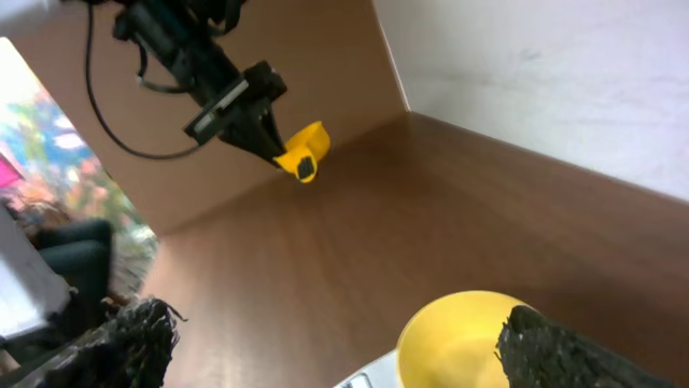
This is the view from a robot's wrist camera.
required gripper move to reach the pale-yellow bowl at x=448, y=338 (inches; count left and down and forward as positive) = -3.8, 7.1, 6.4
